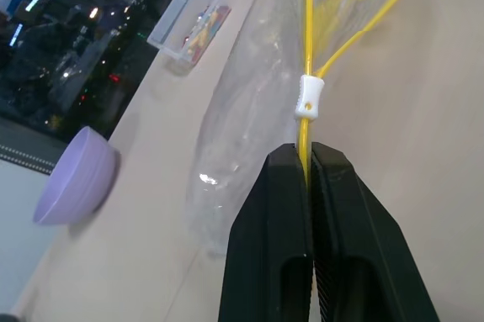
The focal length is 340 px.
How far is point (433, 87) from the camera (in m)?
0.148
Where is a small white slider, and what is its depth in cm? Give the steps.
Pixel: (311, 85)
Opposite edges: (306, 118), (313, 76)
Span in pixels = √((313 − 306)² + (118 − 76)²) = 43 px
Physical span ≈ 1.3 cm
Distance = focal length × physical span ÷ span in pixels = 340 × 1.3 ÷ 43 = 10.3 cm
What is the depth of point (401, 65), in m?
0.167
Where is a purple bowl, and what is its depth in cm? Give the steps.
Pixel: (79, 184)
Opposite edges: (57, 223), (104, 139)
Span in pixels = √((104 − 57)² + (223 − 139)²) = 96 px
Physical span ≈ 11.2 cm
Distance = focal length × physical span ÷ span in pixels = 340 × 11.2 ÷ 96 = 39.7 cm
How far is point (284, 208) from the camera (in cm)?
6.7
